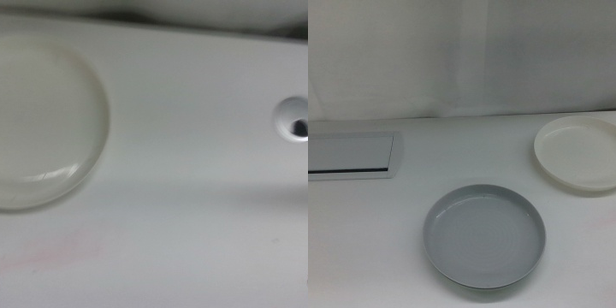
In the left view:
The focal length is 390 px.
**Question:** Tell me the sideways offset of the cream white bowl at column 18, row 120 relative to the end effector.
**Answer:** Left by 5.4in

**Question:** how far ahead of the gripper tips is the cream white bowl at column 18, row 120 along its axis
**Answer:** Roughly 11.9in

